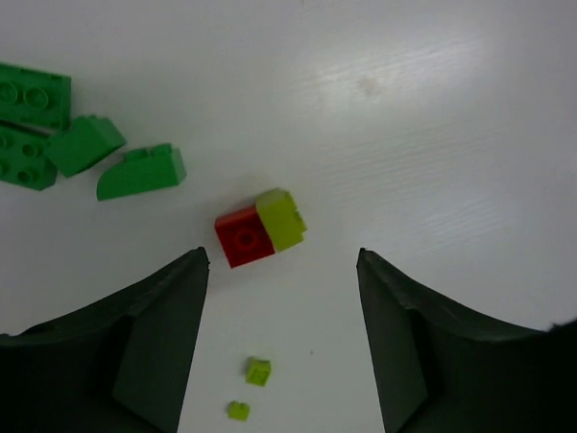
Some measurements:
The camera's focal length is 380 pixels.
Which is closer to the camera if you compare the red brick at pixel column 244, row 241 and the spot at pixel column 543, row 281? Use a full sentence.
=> When the red brick at pixel column 244, row 241 and the spot at pixel column 543, row 281 are compared by distance to the camera, the closer is the red brick at pixel column 244, row 241.
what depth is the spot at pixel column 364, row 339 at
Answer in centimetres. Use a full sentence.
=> The z-distance from the camera to the spot at pixel column 364, row 339 is 30.4 cm.
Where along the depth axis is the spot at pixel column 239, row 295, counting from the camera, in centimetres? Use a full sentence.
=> Looking through the camera, the spot at pixel column 239, row 295 is about 28.0 cm away.
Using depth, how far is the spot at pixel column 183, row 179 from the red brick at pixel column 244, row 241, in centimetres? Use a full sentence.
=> The actual distance between the spot at pixel column 183, row 179 and the red brick at pixel column 244, row 241 is close to 5.5 cm.
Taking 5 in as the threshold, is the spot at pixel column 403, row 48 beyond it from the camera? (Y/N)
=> Y
